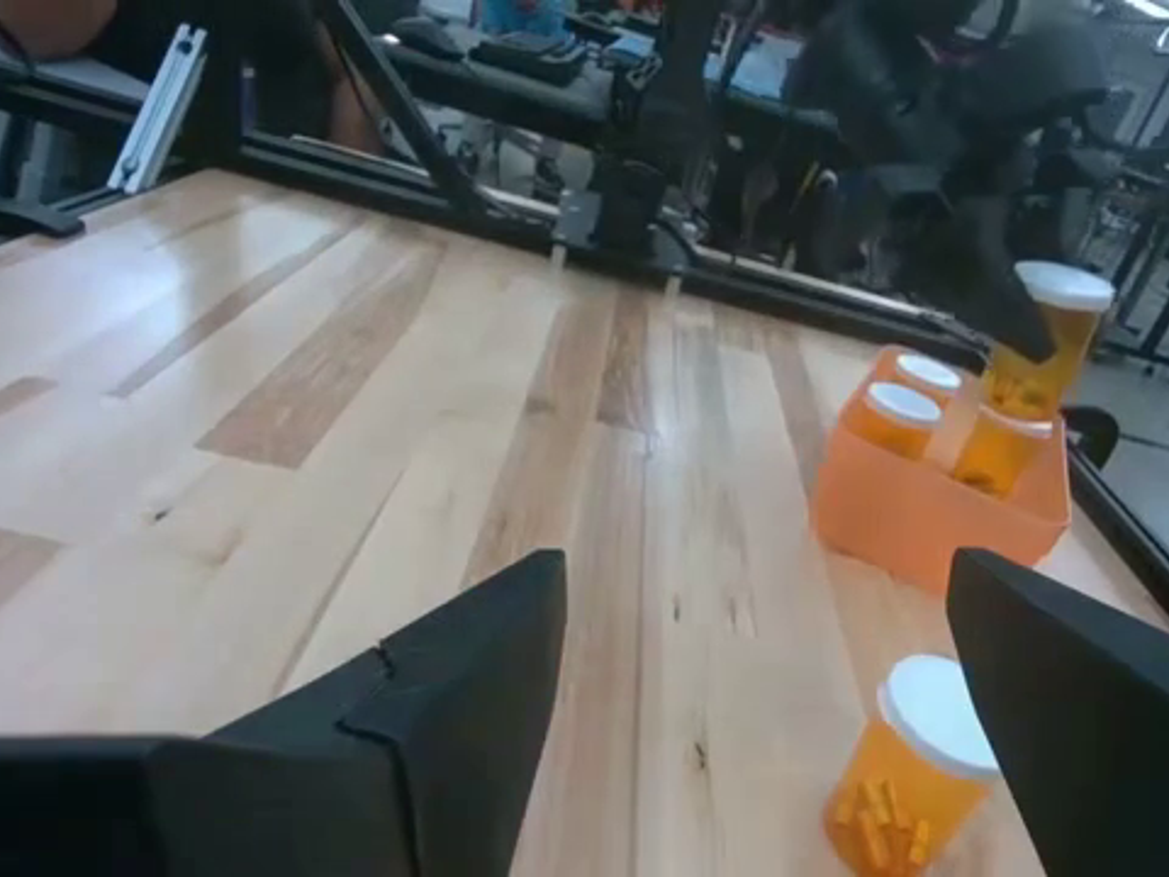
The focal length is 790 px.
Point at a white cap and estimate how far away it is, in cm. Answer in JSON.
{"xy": [921, 697], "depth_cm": 25.1}
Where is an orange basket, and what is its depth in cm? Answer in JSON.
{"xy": [895, 515], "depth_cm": 41.9}
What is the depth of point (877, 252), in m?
0.369
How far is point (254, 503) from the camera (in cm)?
33.8
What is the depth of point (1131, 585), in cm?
49.9
